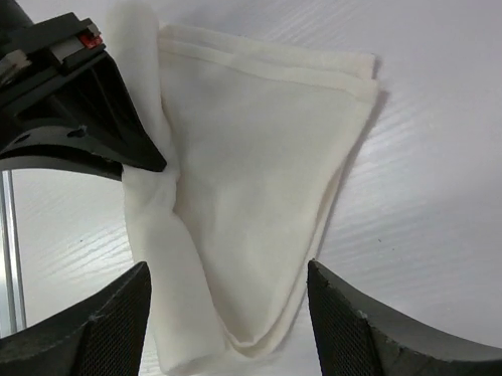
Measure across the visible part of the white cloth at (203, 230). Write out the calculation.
Actual span ≈ 21.2 cm
Opposite edges: (171, 374), (247, 39)
Span in the image = √((247 − 171)² + (374 − 39)²) = 344 px
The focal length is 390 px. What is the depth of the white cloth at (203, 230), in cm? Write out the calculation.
Depth = focal length × actual span ÷ span in the image = 390 × 21.2 ÷ 344 = 24.0 cm
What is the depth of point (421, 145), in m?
0.191
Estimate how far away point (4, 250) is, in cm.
38.7
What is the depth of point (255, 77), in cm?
24.6
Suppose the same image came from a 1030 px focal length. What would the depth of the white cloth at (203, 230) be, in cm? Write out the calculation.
Depth = focal length × actual span ÷ span in the image = 1030 × 21.2 ÷ 344 = 63.5 cm
